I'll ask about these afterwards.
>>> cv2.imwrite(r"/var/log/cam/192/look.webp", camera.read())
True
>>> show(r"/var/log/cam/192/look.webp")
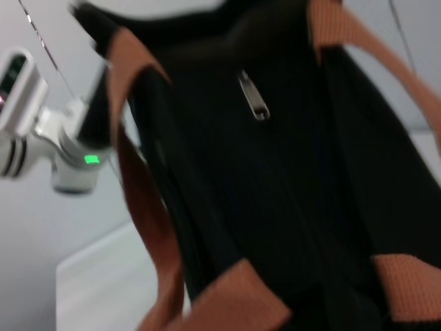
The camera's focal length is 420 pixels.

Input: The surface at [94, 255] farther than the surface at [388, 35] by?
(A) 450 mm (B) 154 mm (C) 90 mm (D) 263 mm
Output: B
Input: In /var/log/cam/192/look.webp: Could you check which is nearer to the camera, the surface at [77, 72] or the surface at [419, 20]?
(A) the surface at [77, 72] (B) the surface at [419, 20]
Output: B
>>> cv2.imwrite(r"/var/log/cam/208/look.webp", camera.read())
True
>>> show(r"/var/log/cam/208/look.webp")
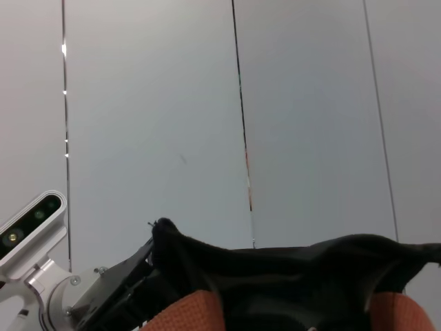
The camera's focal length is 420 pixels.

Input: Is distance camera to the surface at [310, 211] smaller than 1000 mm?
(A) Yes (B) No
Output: A
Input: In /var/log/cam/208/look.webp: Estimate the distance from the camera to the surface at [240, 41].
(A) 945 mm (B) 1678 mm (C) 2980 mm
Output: A
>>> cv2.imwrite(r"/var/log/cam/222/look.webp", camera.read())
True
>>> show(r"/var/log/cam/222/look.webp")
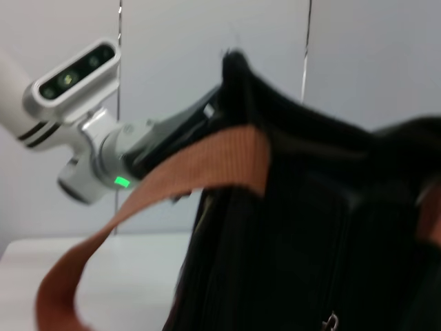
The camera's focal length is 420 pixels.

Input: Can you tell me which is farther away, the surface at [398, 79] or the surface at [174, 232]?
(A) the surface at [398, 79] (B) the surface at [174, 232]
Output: B
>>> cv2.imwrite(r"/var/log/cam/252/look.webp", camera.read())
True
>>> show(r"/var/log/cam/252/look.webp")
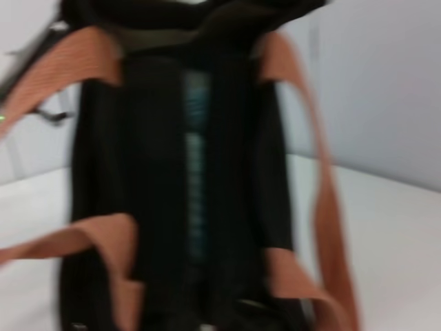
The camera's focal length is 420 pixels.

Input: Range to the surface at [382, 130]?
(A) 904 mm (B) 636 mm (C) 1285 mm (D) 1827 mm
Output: B
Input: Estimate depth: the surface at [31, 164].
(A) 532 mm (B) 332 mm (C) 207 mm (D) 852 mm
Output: D
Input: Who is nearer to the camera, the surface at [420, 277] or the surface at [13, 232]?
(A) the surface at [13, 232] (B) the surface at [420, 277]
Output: B
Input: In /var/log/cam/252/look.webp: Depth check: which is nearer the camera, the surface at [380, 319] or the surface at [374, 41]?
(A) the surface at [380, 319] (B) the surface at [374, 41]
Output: A
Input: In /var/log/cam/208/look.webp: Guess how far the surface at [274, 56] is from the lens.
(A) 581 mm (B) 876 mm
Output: B
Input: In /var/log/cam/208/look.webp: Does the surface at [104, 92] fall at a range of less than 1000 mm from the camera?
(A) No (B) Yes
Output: B
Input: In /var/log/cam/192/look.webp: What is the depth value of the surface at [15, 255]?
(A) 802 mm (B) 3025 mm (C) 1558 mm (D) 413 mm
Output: A
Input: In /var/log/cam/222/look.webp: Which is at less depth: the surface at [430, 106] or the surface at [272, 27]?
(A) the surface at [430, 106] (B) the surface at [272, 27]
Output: A
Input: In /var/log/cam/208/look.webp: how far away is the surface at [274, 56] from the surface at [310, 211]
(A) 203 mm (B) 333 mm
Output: B
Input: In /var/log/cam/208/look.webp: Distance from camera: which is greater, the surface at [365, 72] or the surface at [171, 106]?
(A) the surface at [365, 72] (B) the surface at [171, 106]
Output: B
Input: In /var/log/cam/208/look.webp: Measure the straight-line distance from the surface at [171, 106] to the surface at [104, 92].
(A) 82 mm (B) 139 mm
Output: B
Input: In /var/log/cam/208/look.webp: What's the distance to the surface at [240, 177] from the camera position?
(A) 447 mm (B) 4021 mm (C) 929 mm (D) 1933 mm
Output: C
